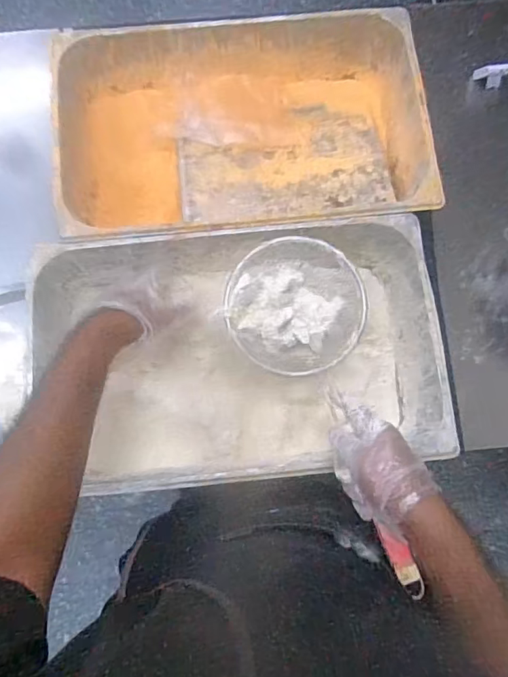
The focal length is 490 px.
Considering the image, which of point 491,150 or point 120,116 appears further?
point 491,150

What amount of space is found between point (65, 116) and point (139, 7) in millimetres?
1686

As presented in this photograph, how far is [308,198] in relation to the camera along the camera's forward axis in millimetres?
747

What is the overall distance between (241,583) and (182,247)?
43.3cm

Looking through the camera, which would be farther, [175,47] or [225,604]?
[175,47]

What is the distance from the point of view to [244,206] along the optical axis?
72.8cm

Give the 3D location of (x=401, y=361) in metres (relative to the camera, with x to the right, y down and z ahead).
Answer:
(0.224, 0.035, 0.741)

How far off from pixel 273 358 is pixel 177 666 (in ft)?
1.11

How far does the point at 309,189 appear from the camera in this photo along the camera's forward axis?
75.4 cm

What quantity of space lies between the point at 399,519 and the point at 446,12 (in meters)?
0.91

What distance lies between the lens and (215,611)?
1.390 feet

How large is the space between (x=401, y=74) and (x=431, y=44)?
0.867 feet

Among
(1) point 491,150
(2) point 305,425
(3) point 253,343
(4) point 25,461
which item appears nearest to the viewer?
(4) point 25,461

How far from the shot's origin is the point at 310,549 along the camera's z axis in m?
0.48

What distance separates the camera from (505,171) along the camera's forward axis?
92.1 centimetres

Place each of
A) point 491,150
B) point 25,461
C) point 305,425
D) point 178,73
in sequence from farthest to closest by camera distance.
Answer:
point 491,150 > point 178,73 > point 305,425 > point 25,461

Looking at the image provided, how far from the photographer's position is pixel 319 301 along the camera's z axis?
62.4 centimetres

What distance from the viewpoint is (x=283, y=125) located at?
31.42 inches

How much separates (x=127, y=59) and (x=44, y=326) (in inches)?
17.27

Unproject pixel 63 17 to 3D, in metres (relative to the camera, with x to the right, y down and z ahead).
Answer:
(-0.764, -1.285, 1.954)

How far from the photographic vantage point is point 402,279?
701 mm

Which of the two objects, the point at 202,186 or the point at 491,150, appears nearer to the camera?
the point at 202,186

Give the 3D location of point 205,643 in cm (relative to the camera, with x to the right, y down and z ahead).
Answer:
(-4.1, 25.4, 40.6)
